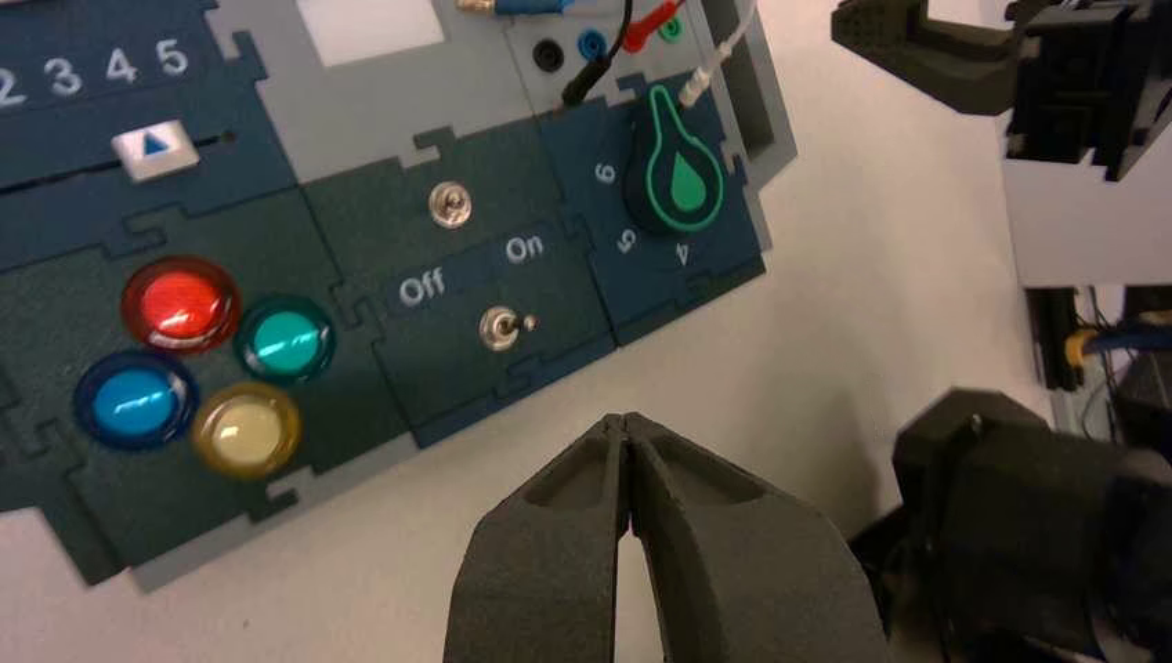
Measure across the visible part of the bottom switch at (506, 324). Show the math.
Physical size: about 1.8 cm
Opposite edges: (498, 352), (512, 309)
Size in the image = sqrt((512 - 498)^2 + (352 - 309)^2) = 45 px
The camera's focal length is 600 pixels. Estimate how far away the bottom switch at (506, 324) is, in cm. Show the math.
Depth = focal length * physical size / size in the image = 600 * 1.8 / 45 = 24.0 cm
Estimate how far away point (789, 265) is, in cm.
44.3
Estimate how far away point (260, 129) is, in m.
0.21
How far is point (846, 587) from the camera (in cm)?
7.1
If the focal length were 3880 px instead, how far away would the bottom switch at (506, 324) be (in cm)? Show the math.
Depth = focal length * physical size / size in the image = 3880 * 1.8 / 45 = 155.2 cm
